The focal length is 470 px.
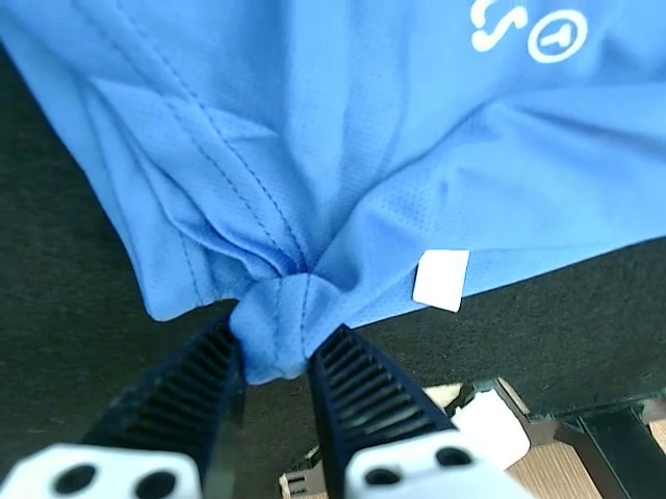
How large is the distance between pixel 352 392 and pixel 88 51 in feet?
0.286

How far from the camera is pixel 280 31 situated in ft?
0.318

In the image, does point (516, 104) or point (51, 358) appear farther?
point (51, 358)

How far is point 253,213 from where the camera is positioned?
0.115 meters

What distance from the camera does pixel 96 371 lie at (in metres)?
0.172

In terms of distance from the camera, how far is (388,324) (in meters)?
0.180

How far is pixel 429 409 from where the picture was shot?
90 mm

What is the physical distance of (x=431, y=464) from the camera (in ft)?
0.248

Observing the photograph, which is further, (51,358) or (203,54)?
(51,358)

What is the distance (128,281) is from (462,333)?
0.126 metres

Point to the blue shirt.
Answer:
(313, 177)

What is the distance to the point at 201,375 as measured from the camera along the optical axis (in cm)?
9.7

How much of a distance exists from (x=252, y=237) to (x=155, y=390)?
0.042 meters

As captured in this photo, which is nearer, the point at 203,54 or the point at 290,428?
the point at 203,54

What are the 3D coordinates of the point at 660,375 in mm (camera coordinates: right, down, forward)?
(171, 67, 238)

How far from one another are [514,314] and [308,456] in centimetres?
12.4

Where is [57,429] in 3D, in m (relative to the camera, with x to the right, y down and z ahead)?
(-0.106, 0.076, 0.192)

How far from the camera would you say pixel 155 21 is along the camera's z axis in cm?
9.5
